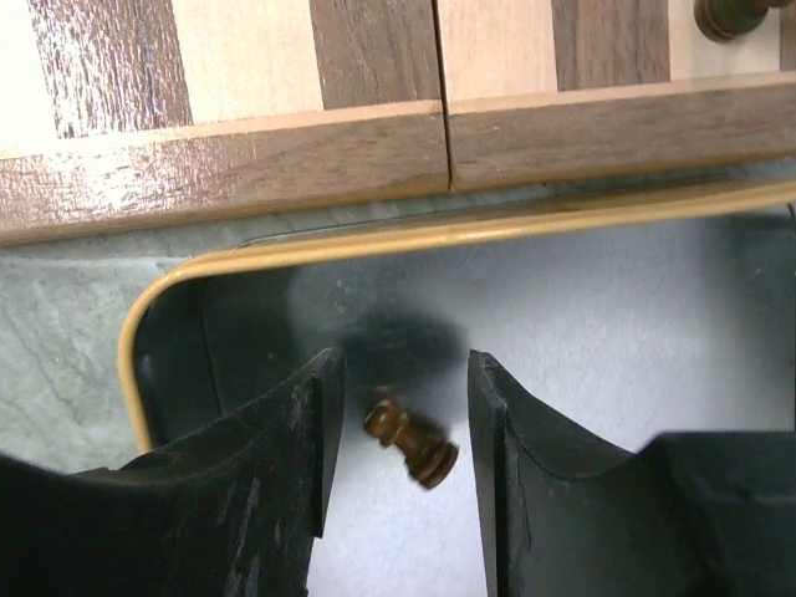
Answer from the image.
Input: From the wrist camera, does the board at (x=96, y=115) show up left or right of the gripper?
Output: left
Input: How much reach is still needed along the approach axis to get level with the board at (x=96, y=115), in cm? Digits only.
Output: 2.7
